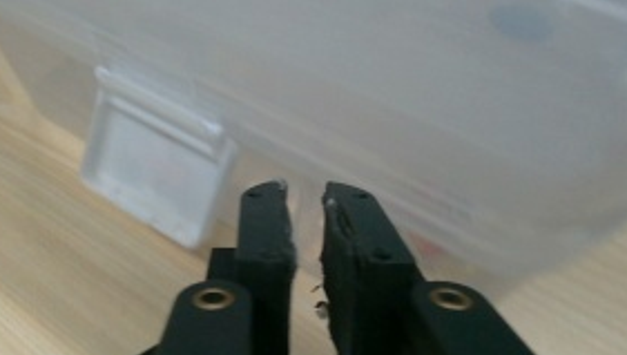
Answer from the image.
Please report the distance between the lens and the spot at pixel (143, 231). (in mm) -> The z-distance from the camera to the spot at pixel (143, 231) is 258 mm.
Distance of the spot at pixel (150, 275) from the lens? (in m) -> The spot at pixel (150, 275) lies at roughly 0.244 m from the camera.
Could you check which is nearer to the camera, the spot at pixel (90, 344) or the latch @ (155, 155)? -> Between the spot at pixel (90, 344) and the latch @ (155, 155), the one that comes first in depth is the latch @ (155, 155).
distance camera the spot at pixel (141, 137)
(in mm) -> From where the picture was taken, the spot at pixel (141, 137) is about 188 mm away.
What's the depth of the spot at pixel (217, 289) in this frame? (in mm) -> The camera sees the spot at pixel (217, 289) at a depth of 76 mm.
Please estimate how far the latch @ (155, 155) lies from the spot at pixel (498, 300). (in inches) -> A straight line from the latch @ (155, 155) to the spot at pixel (498, 300) would be 7.4 in long.
